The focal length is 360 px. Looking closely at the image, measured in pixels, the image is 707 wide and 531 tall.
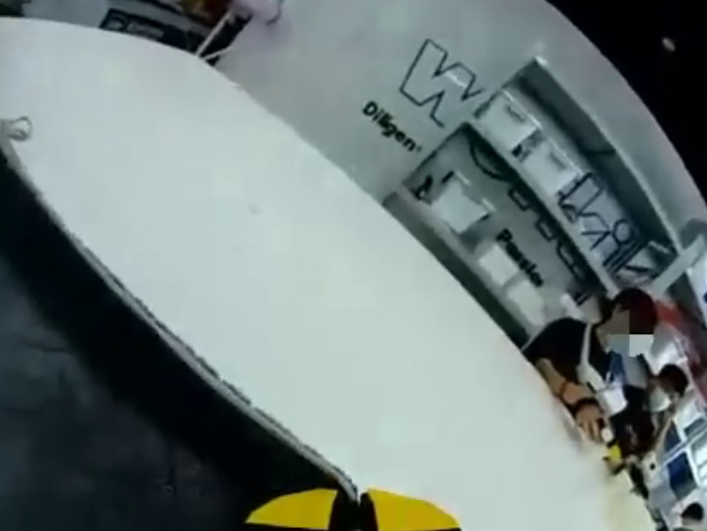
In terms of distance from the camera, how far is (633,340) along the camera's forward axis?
101.1 cm

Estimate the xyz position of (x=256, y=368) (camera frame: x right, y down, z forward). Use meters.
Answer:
(-0.062, 0.064, 0.218)

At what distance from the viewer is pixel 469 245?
2.215 meters

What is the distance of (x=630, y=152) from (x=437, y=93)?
1.466 m

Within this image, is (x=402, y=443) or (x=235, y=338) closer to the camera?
(x=235, y=338)

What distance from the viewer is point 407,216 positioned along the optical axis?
7.886 ft

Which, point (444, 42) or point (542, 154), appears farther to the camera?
point (444, 42)

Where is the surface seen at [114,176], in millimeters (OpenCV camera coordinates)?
(-197, -83, 252)

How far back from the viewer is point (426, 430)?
11.82 inches

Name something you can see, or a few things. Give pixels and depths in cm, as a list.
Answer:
- tabletop [325, 324]: 31.3 cm

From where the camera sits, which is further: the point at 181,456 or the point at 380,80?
the point at 380,80

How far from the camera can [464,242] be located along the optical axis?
2.217 metres

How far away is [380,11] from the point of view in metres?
2.116

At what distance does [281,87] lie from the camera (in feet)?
7.841

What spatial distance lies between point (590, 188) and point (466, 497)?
2.589 m

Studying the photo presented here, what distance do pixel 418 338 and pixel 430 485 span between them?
212mm

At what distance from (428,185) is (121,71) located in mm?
1869

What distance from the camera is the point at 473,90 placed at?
220.6cm
